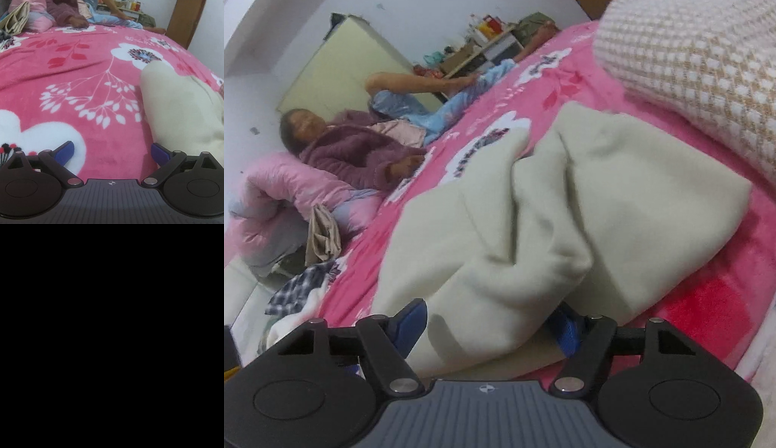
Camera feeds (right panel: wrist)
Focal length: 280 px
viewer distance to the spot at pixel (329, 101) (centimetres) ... 177.2
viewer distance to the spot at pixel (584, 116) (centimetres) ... 22.1
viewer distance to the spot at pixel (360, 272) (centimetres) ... 54.1
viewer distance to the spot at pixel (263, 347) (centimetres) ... 68.6
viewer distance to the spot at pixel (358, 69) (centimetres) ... 170.5
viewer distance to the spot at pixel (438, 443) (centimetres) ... 3.8
